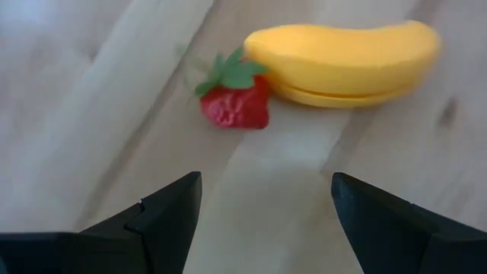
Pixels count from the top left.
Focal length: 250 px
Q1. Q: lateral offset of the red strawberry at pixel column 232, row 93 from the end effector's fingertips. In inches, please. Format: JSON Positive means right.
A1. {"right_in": -0.6}

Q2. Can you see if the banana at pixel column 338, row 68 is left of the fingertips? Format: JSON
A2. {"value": false}

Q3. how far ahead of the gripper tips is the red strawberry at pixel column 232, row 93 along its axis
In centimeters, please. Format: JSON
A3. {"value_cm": 0.6}

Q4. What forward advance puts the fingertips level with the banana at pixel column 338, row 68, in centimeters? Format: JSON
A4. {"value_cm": 1.1}

